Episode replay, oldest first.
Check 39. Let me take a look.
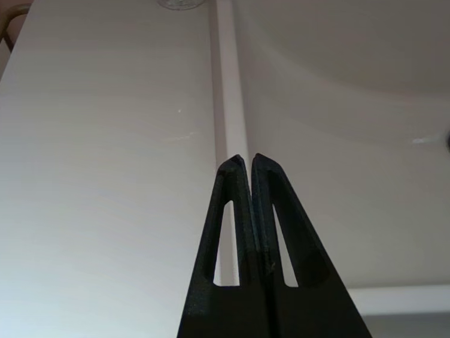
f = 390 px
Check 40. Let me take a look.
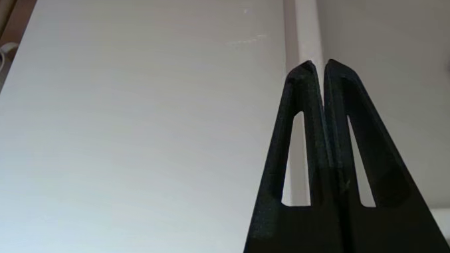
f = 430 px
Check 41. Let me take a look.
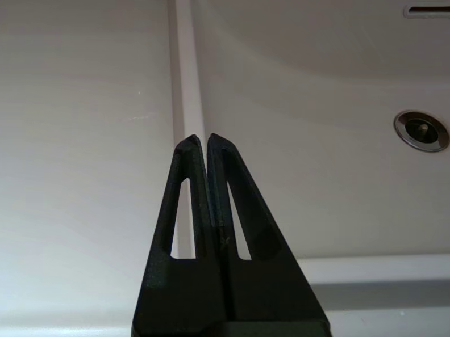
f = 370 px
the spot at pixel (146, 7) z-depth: 445 mm.
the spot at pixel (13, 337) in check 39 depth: 228 mm.
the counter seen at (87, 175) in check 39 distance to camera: 311 mm.
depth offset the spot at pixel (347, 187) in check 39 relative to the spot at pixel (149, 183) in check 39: 93 mm.
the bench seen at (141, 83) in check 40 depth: 322 mm.
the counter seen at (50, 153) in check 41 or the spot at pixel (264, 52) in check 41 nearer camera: The counter seen at (50, 153) in check 41.
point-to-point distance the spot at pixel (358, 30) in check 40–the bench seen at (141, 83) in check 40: 206 mm.
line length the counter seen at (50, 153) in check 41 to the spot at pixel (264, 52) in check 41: 294 mm.
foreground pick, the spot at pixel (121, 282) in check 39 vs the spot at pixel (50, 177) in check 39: The spot at pixel (121, 282) in check 39.
